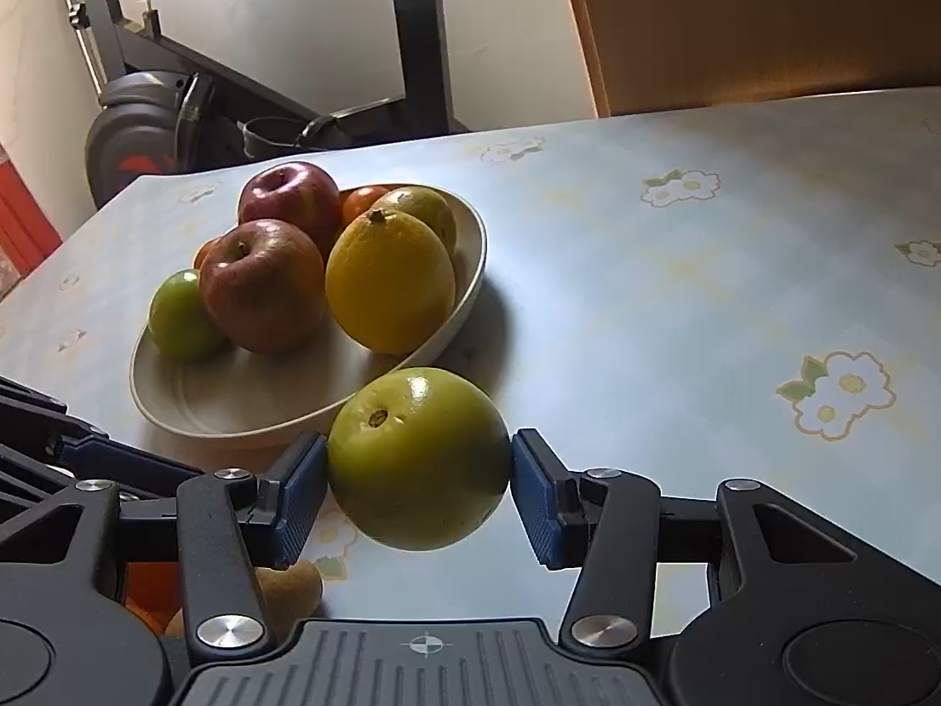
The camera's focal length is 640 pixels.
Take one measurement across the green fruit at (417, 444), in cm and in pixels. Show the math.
Physical span ≈ 4.1 cm
Endpoints: (411, 368), (427, 550)
Span in pixels = √((427 − 411)² + (550 − 368)²) = 183 px
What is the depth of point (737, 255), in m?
0.266
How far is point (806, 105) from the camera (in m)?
0.355
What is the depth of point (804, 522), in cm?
7.3
